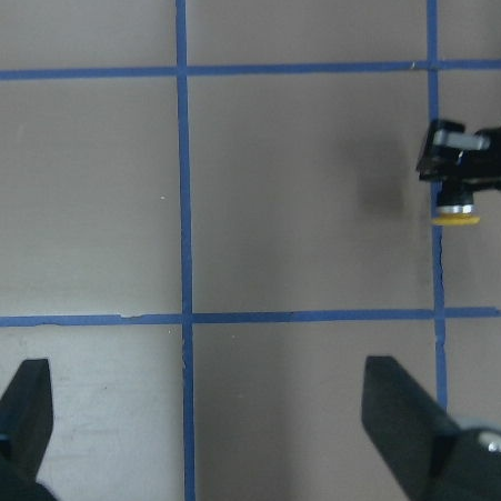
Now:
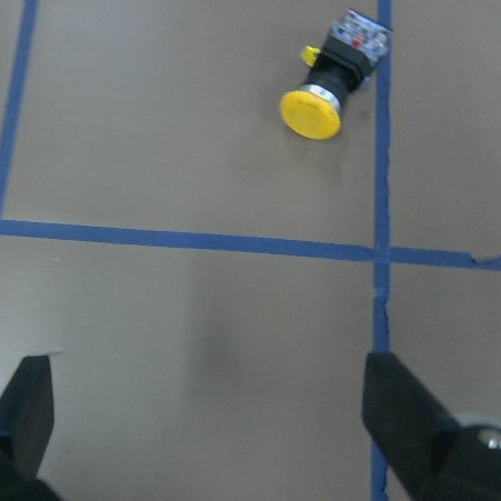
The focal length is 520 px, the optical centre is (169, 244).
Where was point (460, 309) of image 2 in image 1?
[488, 341]
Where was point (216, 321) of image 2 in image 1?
[337, 364]
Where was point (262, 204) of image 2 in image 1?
[360, 285]
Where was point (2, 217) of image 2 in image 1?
[192, 310]
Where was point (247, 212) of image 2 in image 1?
[351, 291]
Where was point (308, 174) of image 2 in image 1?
[389, 261]
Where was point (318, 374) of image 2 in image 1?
hidden
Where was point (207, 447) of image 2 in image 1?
[338, 439]
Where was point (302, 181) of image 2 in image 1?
[385, 266]
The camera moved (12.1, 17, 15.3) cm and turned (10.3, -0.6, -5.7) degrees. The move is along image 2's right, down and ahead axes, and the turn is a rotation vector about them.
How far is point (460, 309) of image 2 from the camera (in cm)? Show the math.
Match in image 1: (488, 341)
Lens distortion: small
Corrected for the turn = (488, 341) rotated by (-10.3, 0.6, 5.7) degrees = (498, 478)
Parallax in y = 478 - 309 = 169 px
Pixels from centre = 478 - 244 = 234 px
Depth = (focal length * move down - pixels from centre * move ahead) / parallax = (520 * 17 - 234 * 15.3) / 169 = (8840 - 3580.2) / 169 = 5259.8 / 169 = 31.1 cm
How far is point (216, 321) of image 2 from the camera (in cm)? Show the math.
Match in image 1: (337, 364)
Lens distortion: small
Corrected for the turn = (337, 364) rotated by (-10.3, 0.6, 5.7) degrees = (336, 486)
Parallax in y = 486 - 321 = 165 px
Pixels from centre = 486 - 244 = 242 px
Depth = (focal length * move down - pixels from centre * move ahead) / parallax = (520 * 17 - 242 * 15.3) / 165 = (8840 - 3702.6) / 165 = 5137.4 / 165 = 31.1 cm
